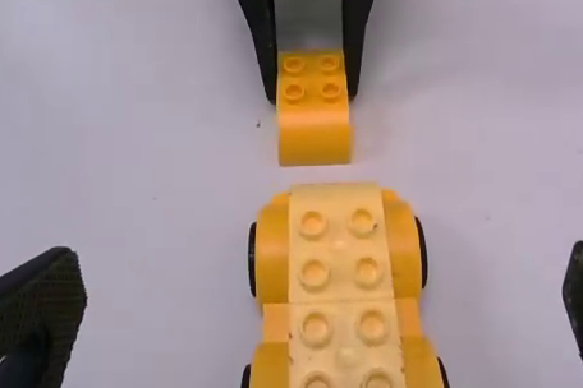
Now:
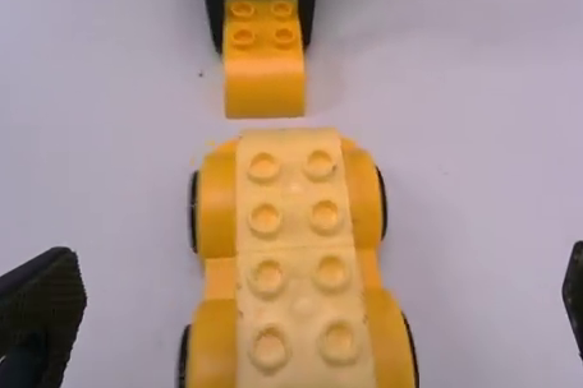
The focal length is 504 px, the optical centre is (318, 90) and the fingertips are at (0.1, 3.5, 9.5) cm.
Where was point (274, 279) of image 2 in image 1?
[320, 331]
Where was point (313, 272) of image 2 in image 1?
[356, 324]
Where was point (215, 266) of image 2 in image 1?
[271, 310]
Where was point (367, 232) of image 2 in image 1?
[407, 284]
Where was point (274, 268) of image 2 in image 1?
[320, 320]
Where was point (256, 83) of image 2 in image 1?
[306, 134]
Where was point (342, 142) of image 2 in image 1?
[383, 196]
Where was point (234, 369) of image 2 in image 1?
out of view
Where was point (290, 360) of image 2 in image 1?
out of view
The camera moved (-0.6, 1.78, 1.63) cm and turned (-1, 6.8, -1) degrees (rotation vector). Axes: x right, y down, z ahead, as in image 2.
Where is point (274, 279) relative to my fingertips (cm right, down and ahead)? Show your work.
In image 1: (320, 331)
Lens distortion: small
Corrected for the turn = (320, 331) rotated by (1, -6.8, 1) degrees = (256, 321)
Parallax in y = 321 - 279 = 42 px
Pixels from centre = 321 - 90 = 231 px
Depth = (focal length * move down - pixels from centre * move ahead) / parallax = (504 * 1.78 - 231 * 1.63) / 42 = (897.12 - 376.53) / 42 = 520.59 / 42 = 12.4 cm
Right of the camera = (x - centre x) * depth / focal length = (274 - 318) * 12.4 / 504 = -1.1 cm
Down from the camera = (y - centre y) * depth / focal length = (279 - 90) * 12.4 / 504 = 4.6 cm
From the fingertips = (right, down, depth) - fingertips = (-1.1, 4.6, 12.4) - (0.1, 3.5, 9.5) = (-1.2, 1.1, 2.9) cm
If I closed now, would that point be between the fingertips? no
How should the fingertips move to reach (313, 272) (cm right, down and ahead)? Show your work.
In image 1: (356, 324)
Lens distortion: small
Corrected for the turn = (356, 324) rotated by (1, -6.8, 1) degrees = (292, 313)
Parallax in y = 313 - 272 = 41 px
Pixels from centre = 313 - 90 = 223 px
Depth = (focal length * move down - pixels from centre * move ahead) / parallax = (504 * 1.78 - 223 * 1.63) / 41 = (897.12 - 363.49) / 41 = 533.63 / 41 = 13.0 cm
Right of the camera = (x - centre x) * depth / focal length = (313 - 318) * 13.0 / 504 = -0.1 cm
Down from the camera = (y - centre y) * depth / focal length = (272 - 90) * 13.0 / 504 = 4.7 cm
From the fingertips = (right, down, depth) - fingertips = (-0.1, 4.7, 13.0) - (0.1, 3.5, 9.5) = (-0.2, 1.2, 3.5) cm
If I closed now, would that point be between the fingertips? no
